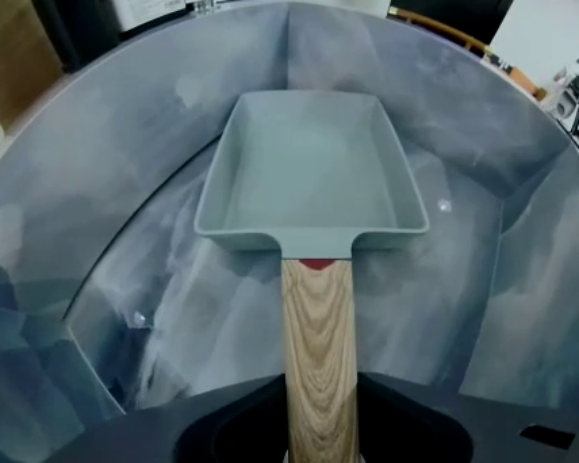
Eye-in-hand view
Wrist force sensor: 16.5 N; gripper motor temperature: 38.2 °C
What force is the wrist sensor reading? The wrist force sensor reads 16.5 N.
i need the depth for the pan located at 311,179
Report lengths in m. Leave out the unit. 0.173
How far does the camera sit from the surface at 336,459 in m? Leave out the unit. 0.050
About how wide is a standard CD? A standard CD is about 12 centimetres across.
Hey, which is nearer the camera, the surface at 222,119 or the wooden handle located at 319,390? wooden handle located at 319,390
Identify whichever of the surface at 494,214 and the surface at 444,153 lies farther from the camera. surface at 444,153
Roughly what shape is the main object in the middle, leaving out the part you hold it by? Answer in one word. Square
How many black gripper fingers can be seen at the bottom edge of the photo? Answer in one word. Two
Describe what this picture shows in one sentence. A grey-green pan with a wooden handle sits in front of a robot's gripper, surrounded by cloudy blue-grey surfaces.
